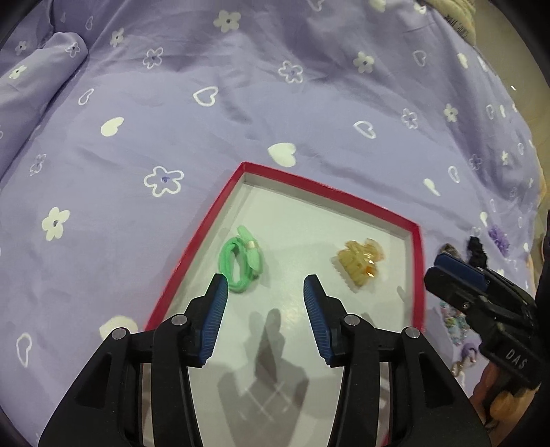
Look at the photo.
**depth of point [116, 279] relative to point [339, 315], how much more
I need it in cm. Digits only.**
6.4

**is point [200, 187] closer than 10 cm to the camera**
no

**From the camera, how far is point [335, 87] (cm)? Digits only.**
28.8

